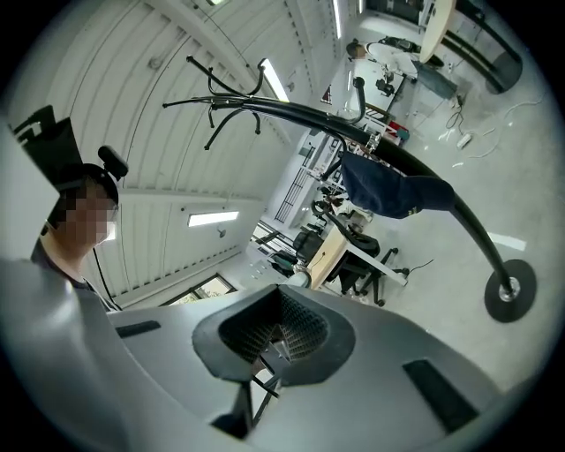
1. Give me the depth of pixel (x=319, y=156). Measure in feet. Tell me briefly.
Close to 10.2 ft.
2. Find out if pixel (x=240, y=136) is farther than 4.3 ft from the camera
Yes
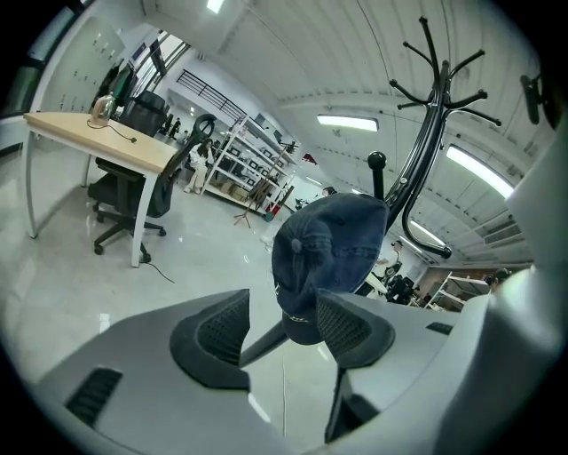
3. Give me the depth of pixel (x=177, y=187). Measure in feet. Tell me briefly.
Close to 6.8 ft.
4. Find out if pixel (x=278, y=308) is farther than 5 ft from the camera
No
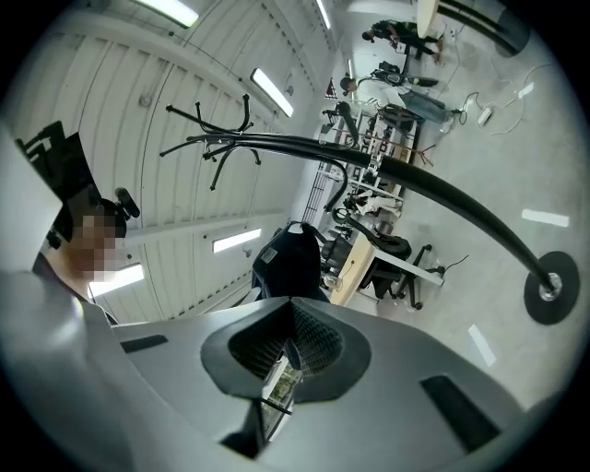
5. Give me the depth of pixel (x=383, y=247). Measure in feet. Tell me briefly.
Close to 3.3 ft.
6. Find out if pixel (x=182, y=248) is farther than 8 ft from the camera
No
